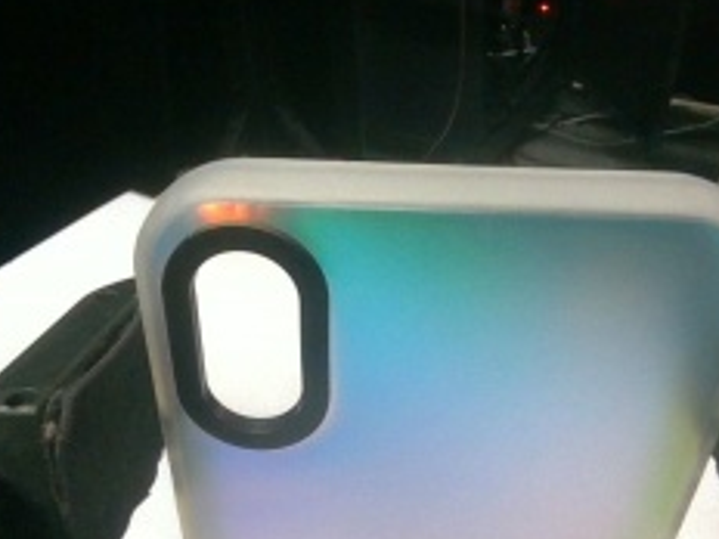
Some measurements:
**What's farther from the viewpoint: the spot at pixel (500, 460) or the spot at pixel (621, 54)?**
The spot at pixel (621, 54) is the farther one.

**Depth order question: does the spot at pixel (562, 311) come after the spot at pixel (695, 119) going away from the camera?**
Nope.

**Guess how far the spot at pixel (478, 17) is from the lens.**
Estimated at 1.46 meters.

